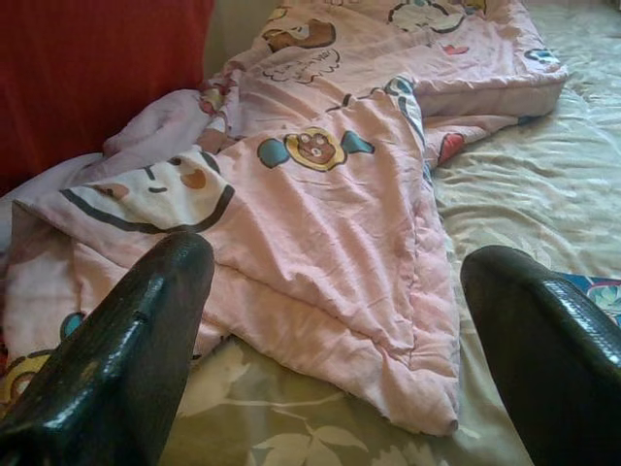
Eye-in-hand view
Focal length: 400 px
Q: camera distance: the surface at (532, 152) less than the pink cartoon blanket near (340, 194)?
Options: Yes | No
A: No
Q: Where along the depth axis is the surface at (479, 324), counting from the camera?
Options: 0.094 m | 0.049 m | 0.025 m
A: 0.094 m
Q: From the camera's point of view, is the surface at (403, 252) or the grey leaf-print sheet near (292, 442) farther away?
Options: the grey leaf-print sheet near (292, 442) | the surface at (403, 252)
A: the surface at (403, 252)
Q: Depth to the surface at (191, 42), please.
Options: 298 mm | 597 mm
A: 597 mm
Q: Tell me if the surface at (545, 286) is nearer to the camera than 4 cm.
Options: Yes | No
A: No
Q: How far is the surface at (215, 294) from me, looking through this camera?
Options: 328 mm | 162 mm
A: 328 mm
